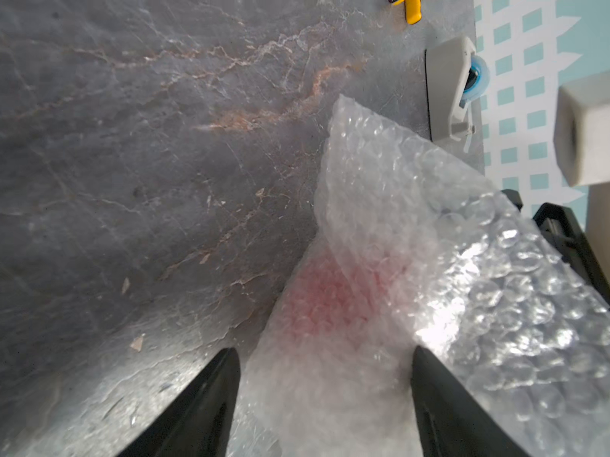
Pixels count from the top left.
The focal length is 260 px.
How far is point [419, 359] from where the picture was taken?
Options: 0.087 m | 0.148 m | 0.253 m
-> 0.087 m
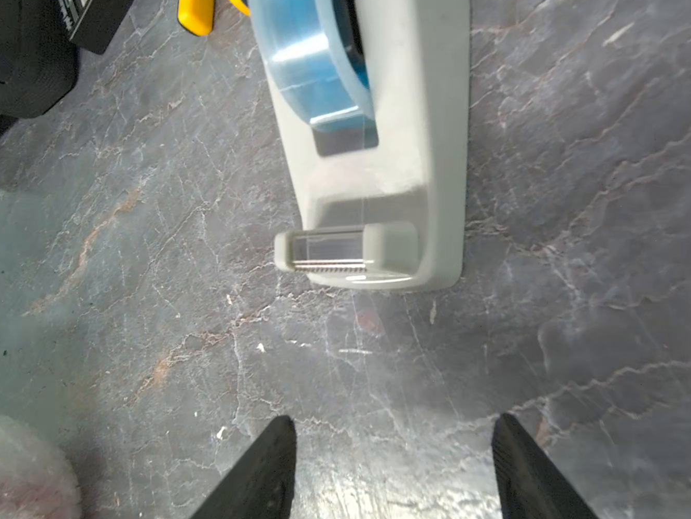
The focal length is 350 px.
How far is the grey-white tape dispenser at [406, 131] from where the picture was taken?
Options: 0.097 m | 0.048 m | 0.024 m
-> 0.097 m
